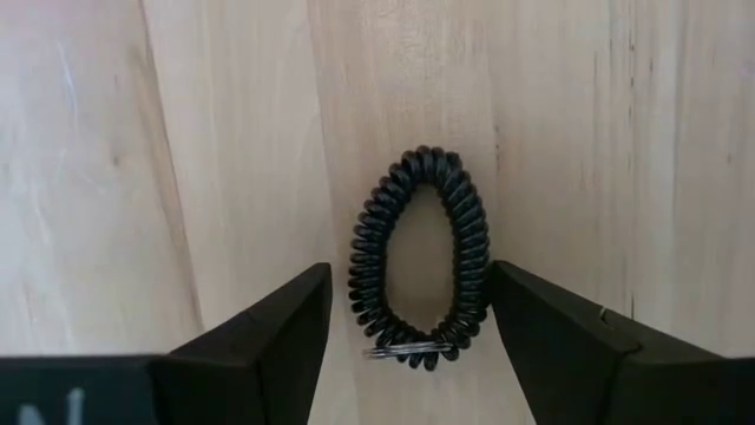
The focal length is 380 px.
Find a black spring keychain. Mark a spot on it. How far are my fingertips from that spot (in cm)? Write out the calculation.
Where the fingertips would meet: pixel (416, 282), depth ≈ 11.0 cm
Black spring keychain: pixel (431, 165), depth ≈ 9.8 cm
Ahead = object depth - fingertip depth = 9.8 - 11.0 = -1.2 cm
Right of the fingertips ≈ 0.3 cm
Down from the fingertips ≈ -3.2 cm
Straight-line distance = √(ahead² + right² + down²) = √((-1.2)² + 0.3² + (-3.2)²) = 3.4 cm
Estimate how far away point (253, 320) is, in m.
0.070
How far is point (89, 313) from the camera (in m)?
0.121
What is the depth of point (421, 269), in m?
0.106
